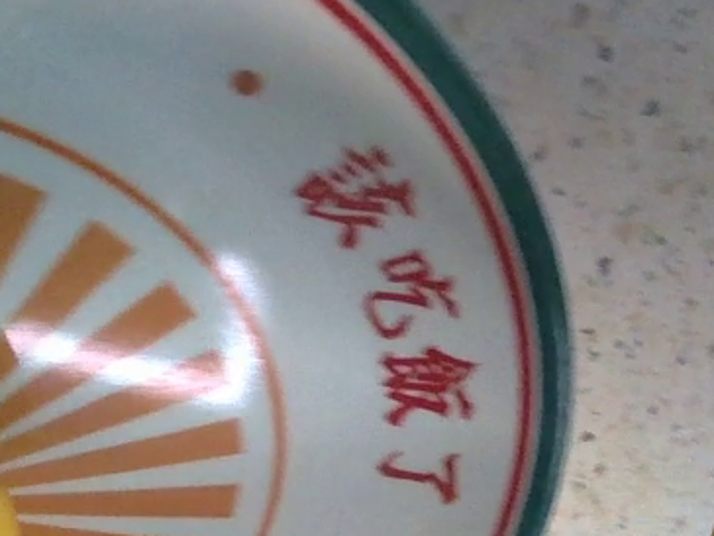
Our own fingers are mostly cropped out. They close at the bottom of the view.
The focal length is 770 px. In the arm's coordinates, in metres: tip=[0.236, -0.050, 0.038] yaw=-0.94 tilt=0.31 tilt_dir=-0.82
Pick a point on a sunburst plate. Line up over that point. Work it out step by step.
Sunburst plate: pixel (116, 173)
Where the gripper would land: (310, 405)
Offset right in the image ~ -0.024 m
Offset up in the image ~ 0.038 m
Image right, in the arm's axes = (cos(yaw), sin(yaw)) = (cos(-0.94), sin(-0.94)) = (0.590, -0.808)
Image up, in the arm's axes = (-sin(yaw), cos(yaw)) = (0.808, 0.590)
Move = offset right * image right + offset up * image up = -0.024 * (0.590, -0.808) + 0.038 * (0.808, 0.590) = (0.017, 0.042) m
New position = tip + move = (0.236, -0.050) + (0.017, 0.042) = (0.253, -0.008) m
Length of the move = sqrt(0.017**2 + 0.042**2) = 0.045 m
Lined up before moving (within 0.02 m)? 0.045 >= 0.02, so no
